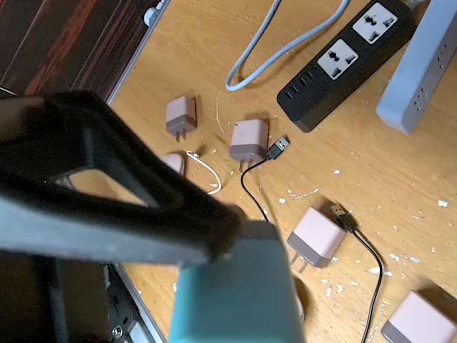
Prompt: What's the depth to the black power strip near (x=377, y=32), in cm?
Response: 37.7

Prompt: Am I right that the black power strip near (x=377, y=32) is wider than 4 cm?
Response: Yep.

